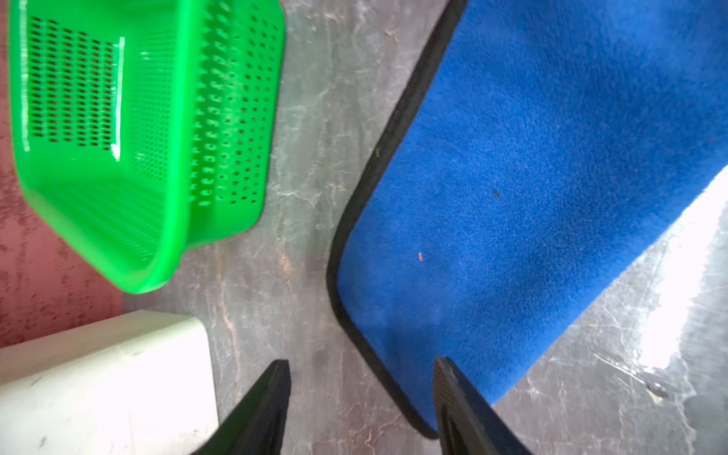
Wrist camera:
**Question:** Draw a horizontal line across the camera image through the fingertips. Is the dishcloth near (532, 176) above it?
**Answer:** Yes.

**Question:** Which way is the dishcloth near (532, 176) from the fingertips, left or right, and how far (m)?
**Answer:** 0.093 m right to line up with the dishcloth near (532, 176).

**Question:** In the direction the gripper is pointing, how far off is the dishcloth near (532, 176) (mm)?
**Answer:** 72 mm from the fingertips.

